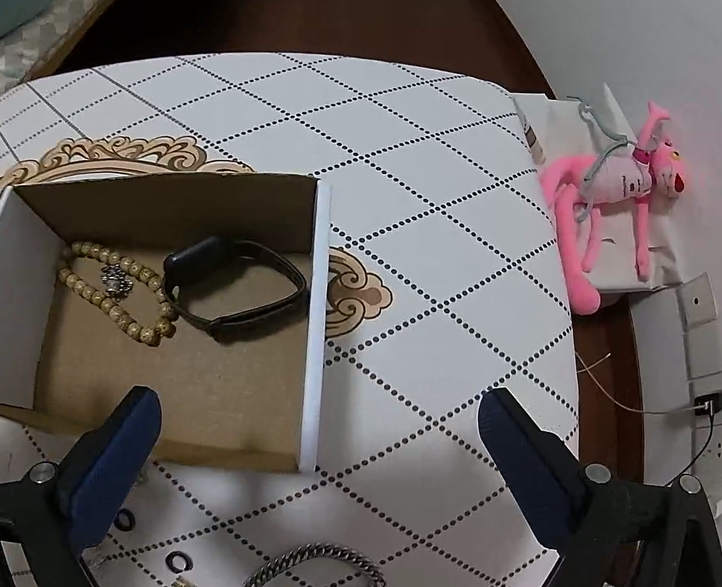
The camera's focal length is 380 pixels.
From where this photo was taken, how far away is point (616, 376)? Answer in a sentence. The picture puts point (616, 376) at a depth of 68.7 cm.
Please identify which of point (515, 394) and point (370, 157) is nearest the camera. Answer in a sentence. Out of point (515, 394) and point (370, 157), closest to the camera is point (515, 394).
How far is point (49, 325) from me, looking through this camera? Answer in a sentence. Along the camera's viewing axis, point (49, 325) is 18.0 cm out.
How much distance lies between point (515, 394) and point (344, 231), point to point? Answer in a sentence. The vector from point (515, 394) to point (344, 231) has a length of 14.4 cm.
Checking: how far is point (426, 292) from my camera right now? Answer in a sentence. The depth of point (426, 292) is 22.5 cm.
